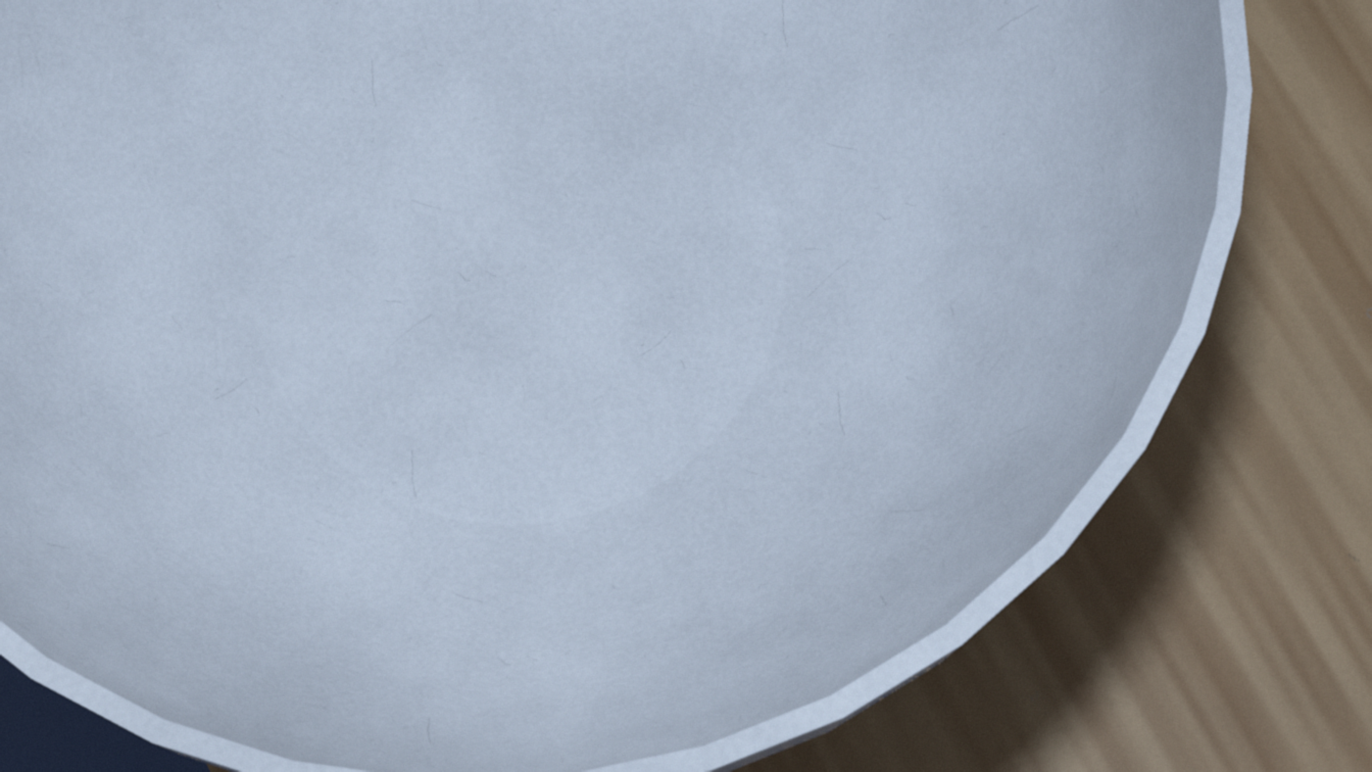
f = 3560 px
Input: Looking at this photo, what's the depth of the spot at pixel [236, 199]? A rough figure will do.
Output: That's 51 centimetres.
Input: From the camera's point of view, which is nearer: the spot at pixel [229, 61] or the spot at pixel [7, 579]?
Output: The closer one is the spot at pixel [7, 579].
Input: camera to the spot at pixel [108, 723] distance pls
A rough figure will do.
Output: Roughly 117 centimetres from the viewpoint.
